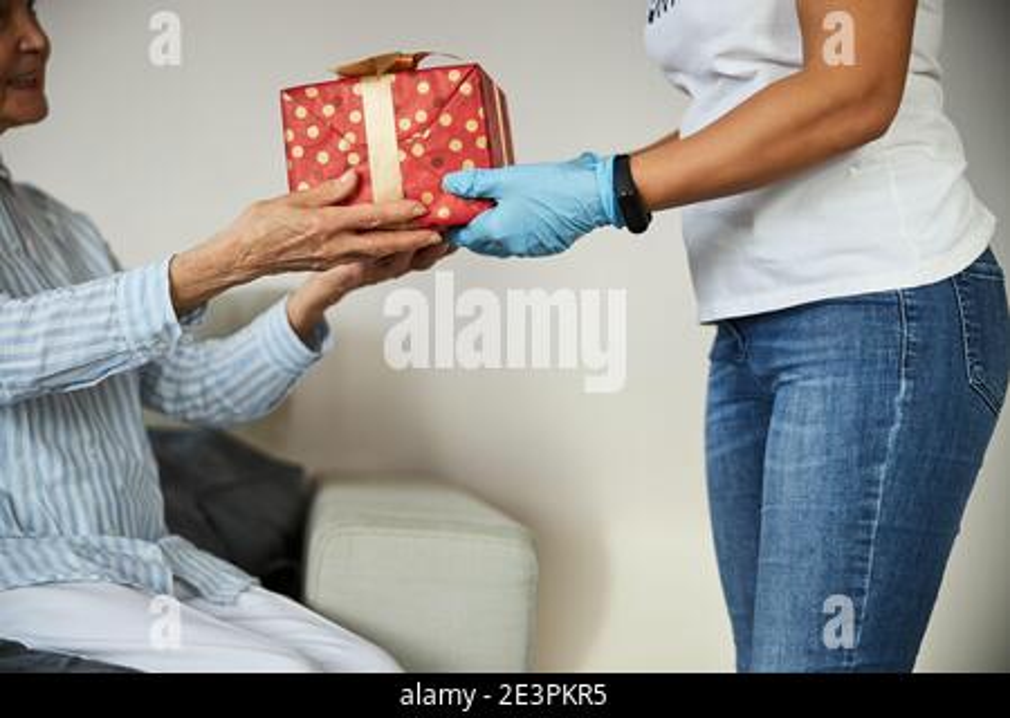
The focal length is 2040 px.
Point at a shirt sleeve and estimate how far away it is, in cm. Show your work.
Location: (232, 371)
Edge pixels: (144, 402), (331, 339)
Size in the image = sqrt((331 - 144)^2 + (402 - 339)^2) = 197 px
Real size: about 21.5 cm
Distance from the camera = focal length * real size / size in the image = 2040 * 21.5 / 197 = 222.6 cm
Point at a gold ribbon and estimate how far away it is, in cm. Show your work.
Location: (389, 120)
Edge pixels: (389, 52), (398, 198)
Size in the image = sqrt((398 - 389)^2 + (198 - 52)^2) = 146 px
Real size: about 13.0 cm
Distance from the camera = focal length * real size / size in the image = 2040 * 13.0 / 146 = 181.6 cm
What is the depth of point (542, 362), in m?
2.69
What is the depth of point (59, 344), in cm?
187.4
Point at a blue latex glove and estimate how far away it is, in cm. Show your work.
Location: (537, 205)
Edge pixels: (450, 232), (613, 194)
Size in the image = sqrt((613 - 450)^2 + (232 - 194)^2) = 167 px
Real size: about 14.6 cm
Distance from the camera = focal length * real size / size in the image = 2040 * 14.6 / 167 = 178.3 cm
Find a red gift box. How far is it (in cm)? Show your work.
Location: (398, 133)
Edge pixels: (286, 129), (510, 135)
Size in the image = sqrt((510 - 286)^2 + (135 - 129)^2) = 224 px
Real size: about 20.0 cm
Distance from the camera = focal length * real size / size in the image = 2040 * 20.0 / 224 = 182.1 cm
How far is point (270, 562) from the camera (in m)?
2.48
